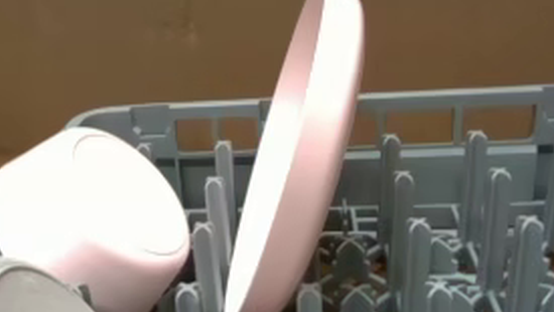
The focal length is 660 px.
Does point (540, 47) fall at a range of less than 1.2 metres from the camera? Yes.
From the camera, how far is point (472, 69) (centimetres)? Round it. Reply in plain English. In this image, the depth of point (472, 69) is roughly 60 centimetres.
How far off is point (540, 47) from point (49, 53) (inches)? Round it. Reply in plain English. The distance of point (49, 53) from point (540, 47) is about 18 inches.
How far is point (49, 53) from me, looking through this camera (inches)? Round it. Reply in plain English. Relative to the camera, point (49, 53) sits at a depth of 25 inches.
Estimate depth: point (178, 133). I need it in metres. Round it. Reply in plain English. Point (178, 133) lies at roughly 0.49 metres from the camera.
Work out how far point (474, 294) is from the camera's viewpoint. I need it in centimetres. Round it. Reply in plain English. Point (474, 294) appears at a camera distance of 40 centimetres.
